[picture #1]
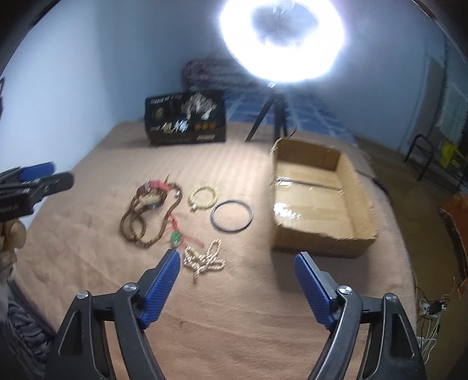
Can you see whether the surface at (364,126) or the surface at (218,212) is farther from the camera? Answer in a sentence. The surface at (364,126) is deeper.
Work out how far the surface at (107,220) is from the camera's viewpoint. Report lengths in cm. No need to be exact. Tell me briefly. Depth: 30 cm.
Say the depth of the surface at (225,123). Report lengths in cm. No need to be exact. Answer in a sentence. Its depth is about 46 cm.
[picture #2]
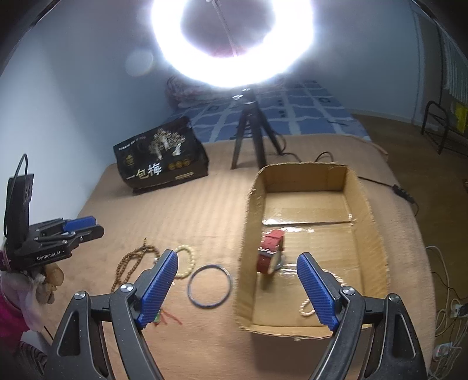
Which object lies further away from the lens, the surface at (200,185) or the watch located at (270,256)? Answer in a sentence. The more distant is the surface at (200,185).
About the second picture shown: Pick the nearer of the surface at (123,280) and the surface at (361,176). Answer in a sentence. I'd say the surface at (123,280).
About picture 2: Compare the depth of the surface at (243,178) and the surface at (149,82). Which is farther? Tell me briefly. The surface at (149,82), I'd say.
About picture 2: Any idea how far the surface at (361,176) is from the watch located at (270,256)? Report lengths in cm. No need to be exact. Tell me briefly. Around 30 cm, point to point.
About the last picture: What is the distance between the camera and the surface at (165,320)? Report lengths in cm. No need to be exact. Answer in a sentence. That's 22 cm.
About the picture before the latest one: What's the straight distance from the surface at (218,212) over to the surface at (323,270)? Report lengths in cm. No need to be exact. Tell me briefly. Estimated: 20 cm.
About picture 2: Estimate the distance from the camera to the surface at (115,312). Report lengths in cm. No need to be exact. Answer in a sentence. It's 5 cm away.
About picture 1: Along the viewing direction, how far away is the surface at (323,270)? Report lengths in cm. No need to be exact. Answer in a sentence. It's roughly 24 cm from the lens.
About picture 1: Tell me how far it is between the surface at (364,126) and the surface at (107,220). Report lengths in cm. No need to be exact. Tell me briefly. Best guess: 210 cm.
